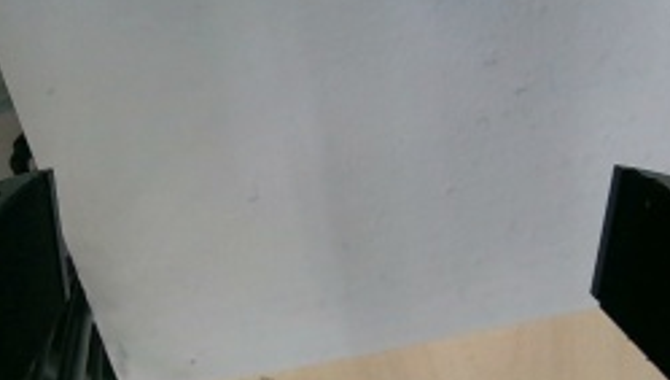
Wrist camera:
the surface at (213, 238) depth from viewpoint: 29.5 cm
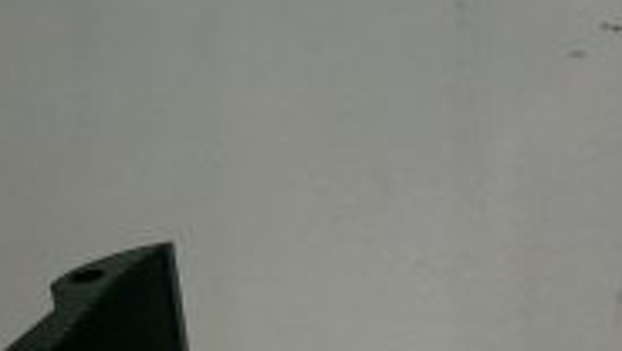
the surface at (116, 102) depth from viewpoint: 26.5 cm
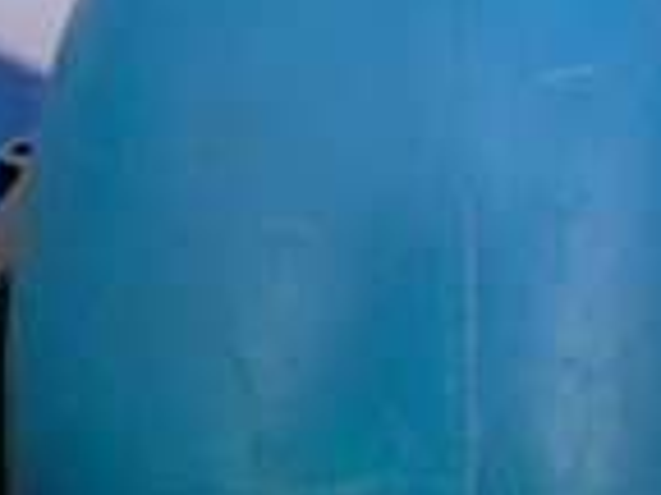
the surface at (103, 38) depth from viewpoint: 7.6 cm
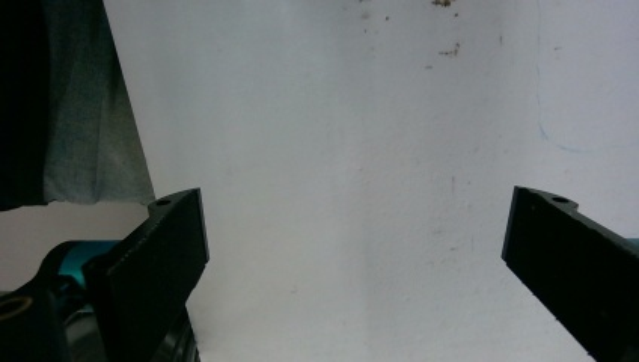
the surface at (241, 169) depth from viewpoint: 25.6 cm
